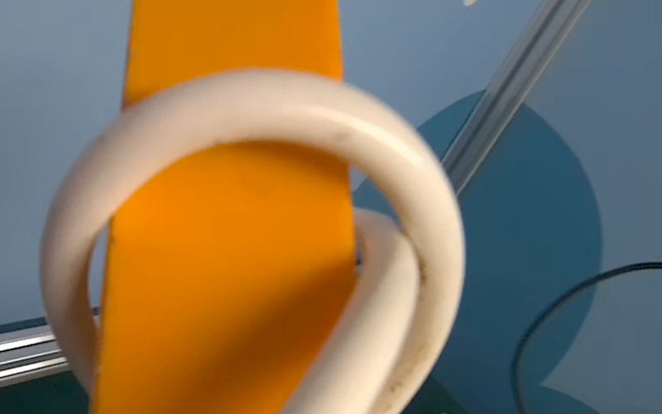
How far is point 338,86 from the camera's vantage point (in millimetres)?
73

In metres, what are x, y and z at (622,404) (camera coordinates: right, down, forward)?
(0.331, 0.220, 0.714)

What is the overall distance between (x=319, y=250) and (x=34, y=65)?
1.152 ft

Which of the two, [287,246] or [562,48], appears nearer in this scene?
[287,246]

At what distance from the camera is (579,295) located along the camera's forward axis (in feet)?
2.44

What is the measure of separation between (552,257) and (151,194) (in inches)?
29.47

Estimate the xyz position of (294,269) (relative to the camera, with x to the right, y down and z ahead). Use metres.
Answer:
(-0.005, 0.008, 0.071)

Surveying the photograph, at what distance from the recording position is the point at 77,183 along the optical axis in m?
0.07

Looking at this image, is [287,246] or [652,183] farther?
[652,183]

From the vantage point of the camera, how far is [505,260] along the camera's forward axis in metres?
0.79

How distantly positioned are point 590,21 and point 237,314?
76.2cm

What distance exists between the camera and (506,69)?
2.535ft

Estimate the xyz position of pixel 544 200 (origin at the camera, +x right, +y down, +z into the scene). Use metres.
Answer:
(0.248, 0.002, 0.770)

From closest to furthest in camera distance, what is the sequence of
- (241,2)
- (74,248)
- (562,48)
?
(74,248), (241,2), (562,48)

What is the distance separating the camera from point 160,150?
67mm

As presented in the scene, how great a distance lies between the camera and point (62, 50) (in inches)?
14.42

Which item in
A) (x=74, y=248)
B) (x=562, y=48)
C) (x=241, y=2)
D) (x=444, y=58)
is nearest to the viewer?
(x=74, y=248)

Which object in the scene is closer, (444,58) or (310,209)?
(310,209)

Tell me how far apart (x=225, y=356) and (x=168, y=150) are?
2.4cm

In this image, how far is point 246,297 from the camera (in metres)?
0.07

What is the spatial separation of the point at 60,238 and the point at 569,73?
2.500 feet

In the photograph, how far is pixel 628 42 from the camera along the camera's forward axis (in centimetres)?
72.7

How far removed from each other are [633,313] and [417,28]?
15.23 inches
